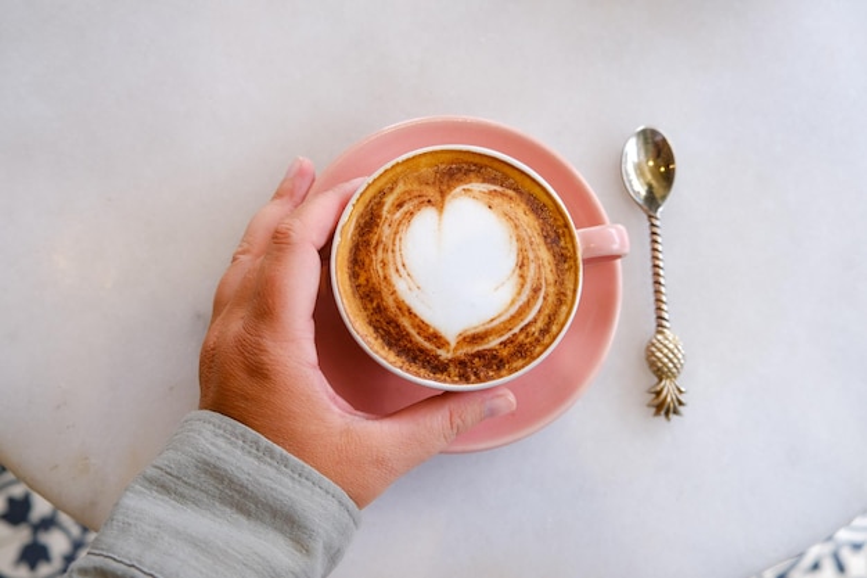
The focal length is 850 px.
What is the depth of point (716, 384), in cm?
38.6
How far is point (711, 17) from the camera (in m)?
0.41
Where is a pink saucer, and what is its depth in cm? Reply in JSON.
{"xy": [539, 380], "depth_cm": 35.8}
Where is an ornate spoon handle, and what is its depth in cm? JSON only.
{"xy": [664, 340], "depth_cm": 37.9}
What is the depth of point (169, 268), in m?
0.39
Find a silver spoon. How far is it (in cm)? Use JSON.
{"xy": [651, 200], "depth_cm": 38.9}
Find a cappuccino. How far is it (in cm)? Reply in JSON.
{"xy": [456, 266], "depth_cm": 33.3}
